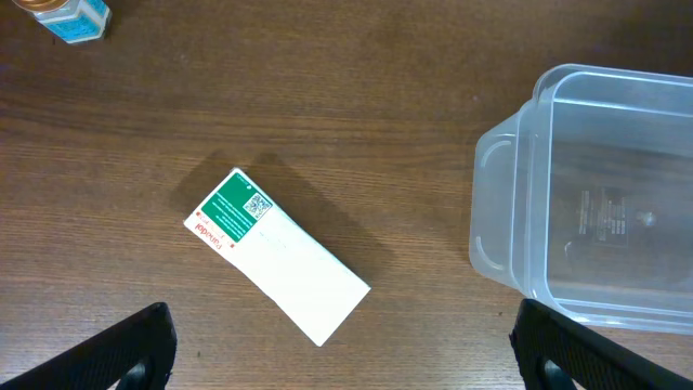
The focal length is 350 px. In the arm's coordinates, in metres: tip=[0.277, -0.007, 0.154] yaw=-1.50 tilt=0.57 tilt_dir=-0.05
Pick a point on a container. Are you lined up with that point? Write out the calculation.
Container: at (76, 17)
Going straight down, the gripper lands at: (330, 269)
Error right in the picture ≈ -0.172 m
Error up in the picture ≈ 0.166 m
Picture right, in the arm's axes = (cos(yaw), sin(yaw)) = (cos(-1.50), sin(-1.50)) = (0.071, -0.997)
Picture up, in the arm's axes = (-sin(yaw), cos(yaw)) = (0.997, 0.071)
Move = error right × picture right + error up × picture up = -0.172 × (0.071, -0.997) + 0.166 × (0.997, 0.071) = (0.153, 0.183) m
New position = tip + move = (0.277, -0.007) + (0.153, 0.183) = (0.430, 0.176) m
Length of the move = √(0.153² + 0.183²) = 0.239 m
Lined up (within 0.02 m)? 0.239 ≥ 0.02, so no
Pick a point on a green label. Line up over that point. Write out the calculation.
Green label: at (236, 206)
Going straight down, the gripper lands at: (330, 269)
Error right in the picture ≈ -0.061 m
Error up in the picture ≈ 0.040 m
Picture right, in the arm's axes = (cos(yaw), sin(yaw)) = (cos(-1.50), sin(-1.50)) = (0.071, -0.997)
Picture up, in the arm's axes = (-sin(yaw), cos(yaw)) = (0.997, 0.071)
Move = error right × picture right + error up × picture up = -0.061 × (0.071, -0.997) + 0.040 × (0.997, 0.071) = (0.036, 0.064) m
New position = tip + move = (0.277, -0.007) + (0.036, 0.064) = (0.313, 0.057) m
Length of the move = √(0.036² + 0.064²) = 0.073 m
Lined up before the move (within 0.02 m)? 0.073 ≥ 0.02, so no
